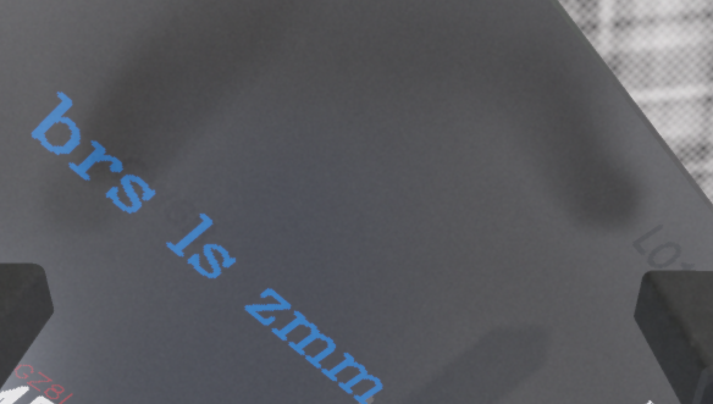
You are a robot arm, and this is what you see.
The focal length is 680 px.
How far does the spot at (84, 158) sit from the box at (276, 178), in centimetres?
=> 2.5 cm
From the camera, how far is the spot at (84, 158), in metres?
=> 0.089 m
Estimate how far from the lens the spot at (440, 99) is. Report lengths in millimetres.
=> 84 mm
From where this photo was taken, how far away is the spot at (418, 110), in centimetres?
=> 8.5 cm
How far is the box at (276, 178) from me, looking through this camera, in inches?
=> 3.5 in
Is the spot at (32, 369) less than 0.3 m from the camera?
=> yes
